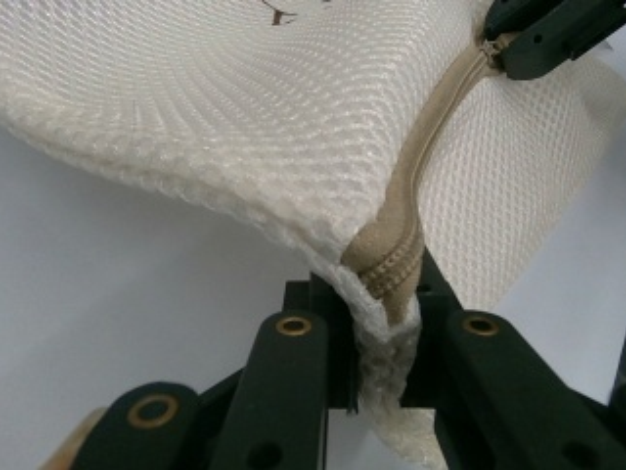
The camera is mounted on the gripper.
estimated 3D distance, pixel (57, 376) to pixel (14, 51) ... 8 cm
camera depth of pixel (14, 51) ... 10 cm
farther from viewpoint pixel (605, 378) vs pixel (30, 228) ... pixel (605, 378)
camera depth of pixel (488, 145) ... 17 cm
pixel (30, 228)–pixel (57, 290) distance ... 2 cm
